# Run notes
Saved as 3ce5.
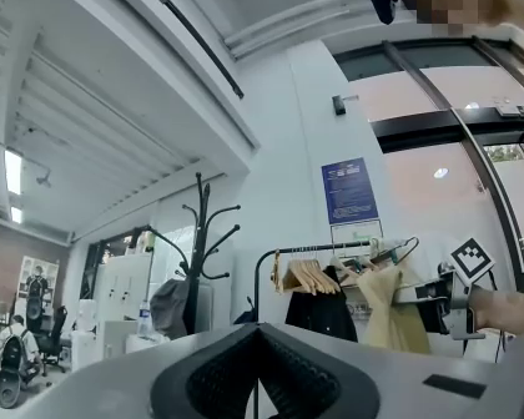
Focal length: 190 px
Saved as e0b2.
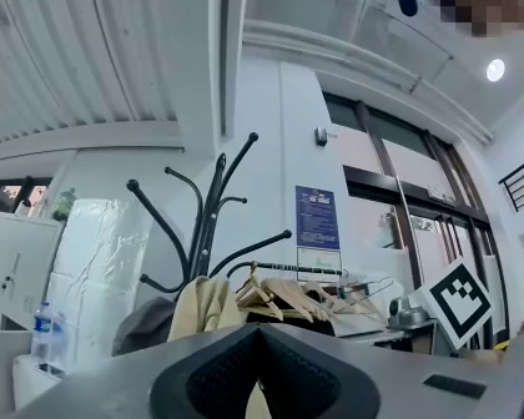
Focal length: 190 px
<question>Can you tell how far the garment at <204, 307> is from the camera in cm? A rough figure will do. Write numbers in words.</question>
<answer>twenty-five centimetres</answer>
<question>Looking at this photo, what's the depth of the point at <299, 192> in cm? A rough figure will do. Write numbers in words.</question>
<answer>one hundred thirty-two centimetres</answer>
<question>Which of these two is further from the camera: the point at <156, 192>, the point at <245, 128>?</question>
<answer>the point at <245, 128></answer>
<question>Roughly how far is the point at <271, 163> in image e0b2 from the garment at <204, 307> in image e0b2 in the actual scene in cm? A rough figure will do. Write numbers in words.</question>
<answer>one hundred twenty-nine centimetres</answer>
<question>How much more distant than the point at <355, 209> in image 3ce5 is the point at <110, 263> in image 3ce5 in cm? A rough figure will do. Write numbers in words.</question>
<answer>twenty-seven centimetres</answer>
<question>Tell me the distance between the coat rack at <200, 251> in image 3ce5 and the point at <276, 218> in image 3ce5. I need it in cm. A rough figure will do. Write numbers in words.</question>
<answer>seventy-four centimetres</answer>
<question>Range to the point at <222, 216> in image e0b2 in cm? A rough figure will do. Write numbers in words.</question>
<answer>one hundred fifteen centimetres</answer>
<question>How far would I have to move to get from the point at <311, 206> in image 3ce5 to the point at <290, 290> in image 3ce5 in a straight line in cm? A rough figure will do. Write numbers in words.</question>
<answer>fifty-seven centimetres</answer>
